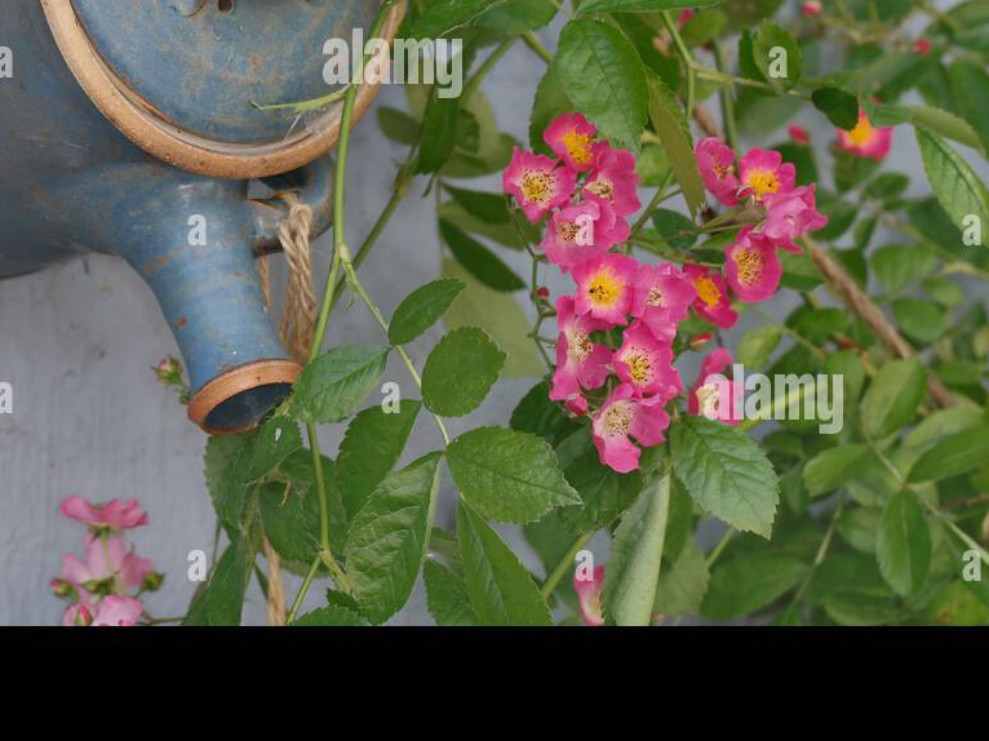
(1) How much distance separates the camera from the surface at 700,456?
Solution: 661 millimeters.
(2) How far away from the viewer does the blue ceramic teapot near 105,63 sit?
Solution: 631 millimeters.
(3) Would you say the teapot spout near 193,279 sits under 500 millimeters away from the camera?
Solution: No.
